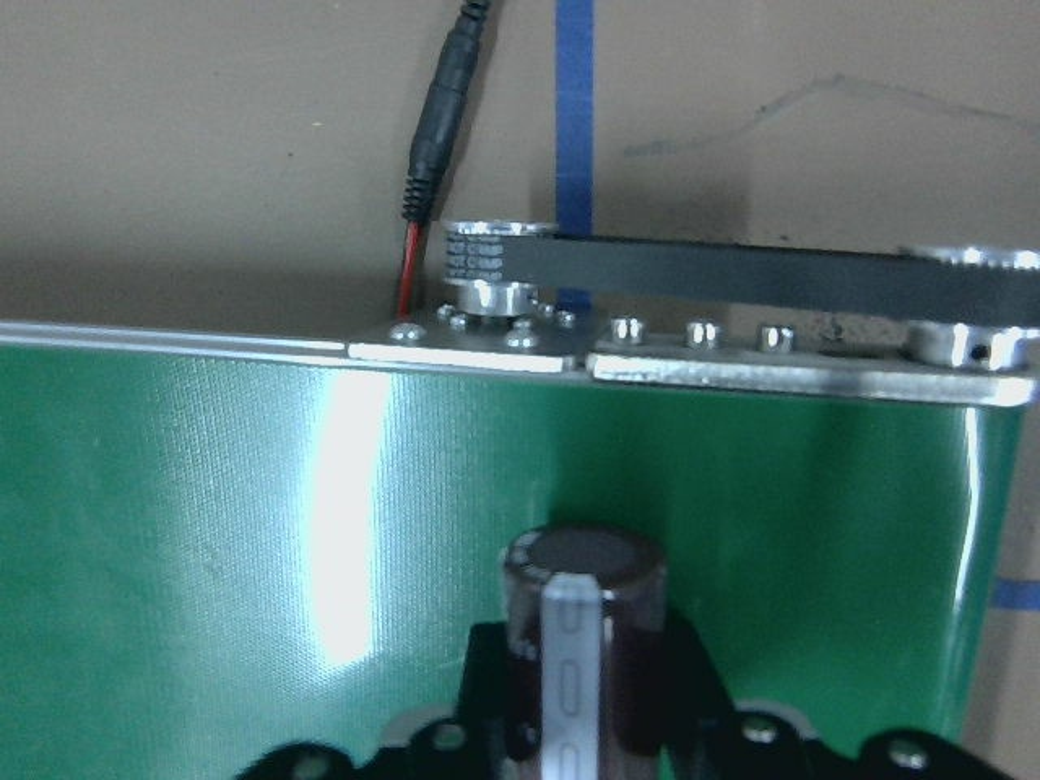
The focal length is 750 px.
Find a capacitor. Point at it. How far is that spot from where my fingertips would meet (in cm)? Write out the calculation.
Where the fingertips would meet: pixel (580, 667), depth ~ 16.0 cm
Capacitor: pixel (582, 626), depth ~ 12.5 cm
Ahead = object depth - fingertip depth = 12.5 - 16.0 = -3.5 cm
Right of the fingertips ~ -0.2 cm
Down from the fingertips ~ -2.0 cm
Straight-line distance = sqrt(ahead**2 + right**2 + down**2) = sqrt((-3.5)**2 + (-0.2)**2 + (-2.0)**2) = 4.0 cm
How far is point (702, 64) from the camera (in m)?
0.193
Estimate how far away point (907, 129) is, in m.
0.188
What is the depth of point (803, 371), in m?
0.137
